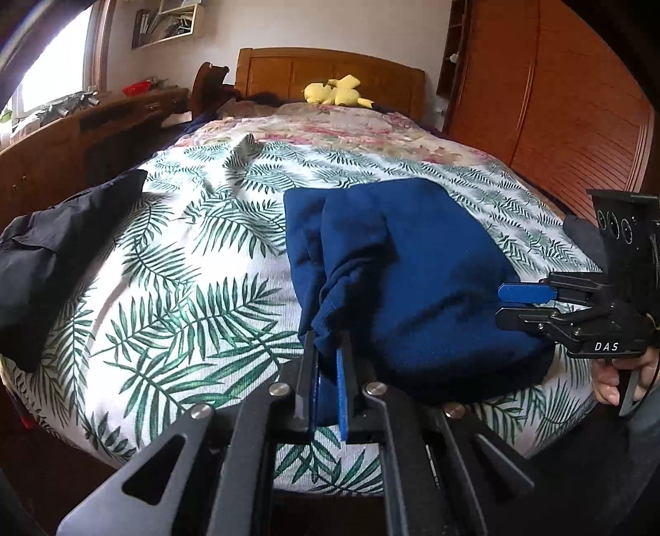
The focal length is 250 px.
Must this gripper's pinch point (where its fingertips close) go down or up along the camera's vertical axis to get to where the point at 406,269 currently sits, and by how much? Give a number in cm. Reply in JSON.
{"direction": "up", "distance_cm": 3.8}

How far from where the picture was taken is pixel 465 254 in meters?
0.203

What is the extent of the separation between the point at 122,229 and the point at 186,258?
0.445 feet

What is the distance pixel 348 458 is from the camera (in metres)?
0.127

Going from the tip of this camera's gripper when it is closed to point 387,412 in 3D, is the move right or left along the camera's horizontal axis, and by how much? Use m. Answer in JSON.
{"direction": "right", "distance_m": 0.018}

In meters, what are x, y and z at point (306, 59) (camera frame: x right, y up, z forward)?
(-0.156, 1.595, 1.375)

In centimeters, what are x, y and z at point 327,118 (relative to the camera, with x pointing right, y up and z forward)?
(0.0, 91.3, 128.6)

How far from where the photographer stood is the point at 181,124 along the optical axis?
1.148 m

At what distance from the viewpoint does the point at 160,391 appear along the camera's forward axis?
5.08 inches

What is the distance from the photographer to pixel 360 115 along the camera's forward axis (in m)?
1.367

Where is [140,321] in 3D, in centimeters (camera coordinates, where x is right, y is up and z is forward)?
(-15.8, -4.0, 16.8)

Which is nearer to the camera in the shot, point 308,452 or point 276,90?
point 308,452

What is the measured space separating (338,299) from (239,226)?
174mm

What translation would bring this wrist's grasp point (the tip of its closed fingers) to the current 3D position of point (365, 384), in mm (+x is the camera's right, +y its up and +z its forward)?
(14, -4, -47)

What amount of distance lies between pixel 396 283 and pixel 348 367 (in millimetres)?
92

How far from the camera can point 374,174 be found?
1.823 ft

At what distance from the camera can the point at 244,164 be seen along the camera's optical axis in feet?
1.645

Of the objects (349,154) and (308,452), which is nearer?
(308,452)

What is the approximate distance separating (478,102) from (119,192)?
1.809 m

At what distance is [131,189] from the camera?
30.1 cm

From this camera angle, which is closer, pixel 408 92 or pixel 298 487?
pixel 298 487

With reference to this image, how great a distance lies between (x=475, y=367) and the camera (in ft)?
0.420

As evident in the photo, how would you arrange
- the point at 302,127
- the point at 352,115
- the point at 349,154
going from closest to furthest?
1. the point at 349,154
2. the point at 302,127
3. the point at 352,115

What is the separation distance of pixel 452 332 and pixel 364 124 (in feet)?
4.816

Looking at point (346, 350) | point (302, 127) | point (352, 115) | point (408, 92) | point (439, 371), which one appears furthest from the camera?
point (408, 92)

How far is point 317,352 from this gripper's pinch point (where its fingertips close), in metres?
0.024

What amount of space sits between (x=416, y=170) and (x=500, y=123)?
957mm
